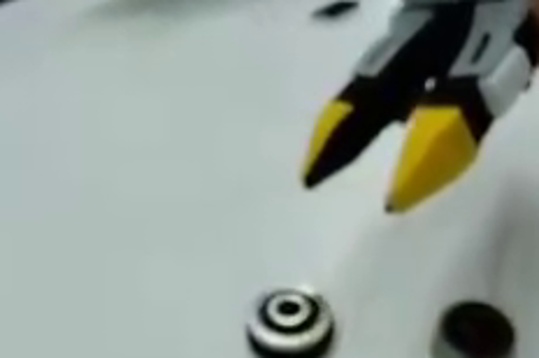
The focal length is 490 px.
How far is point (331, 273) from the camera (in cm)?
28.1
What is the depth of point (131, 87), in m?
0.525
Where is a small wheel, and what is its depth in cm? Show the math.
Position in the image: (289, 331)
Opposite edges: (247, 328), (333, 328)
Apparent size = 333 - 247 = 86 px
Real size ≈ 4.1 cm
Distance from the camera = focal length · real size / apparent size = 490 · 4.1 / 86 = 23.4 cm
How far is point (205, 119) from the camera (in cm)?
44.6
